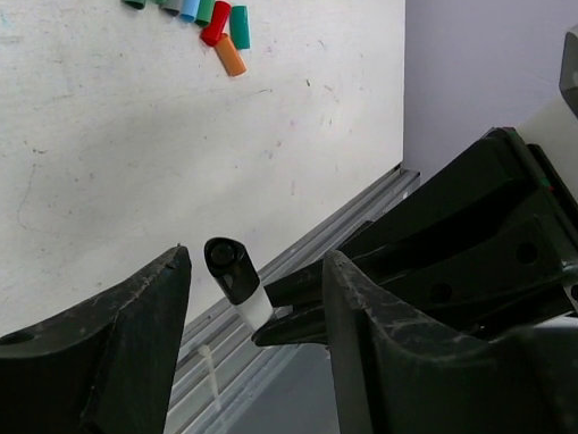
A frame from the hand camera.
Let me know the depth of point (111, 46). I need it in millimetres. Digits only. 245
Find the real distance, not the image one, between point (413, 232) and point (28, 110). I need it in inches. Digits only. 7.5
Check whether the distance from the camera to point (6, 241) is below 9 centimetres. No.
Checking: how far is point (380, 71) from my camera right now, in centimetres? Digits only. 57.5
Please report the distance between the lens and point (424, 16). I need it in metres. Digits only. 0.646
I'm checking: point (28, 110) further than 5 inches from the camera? Yes.
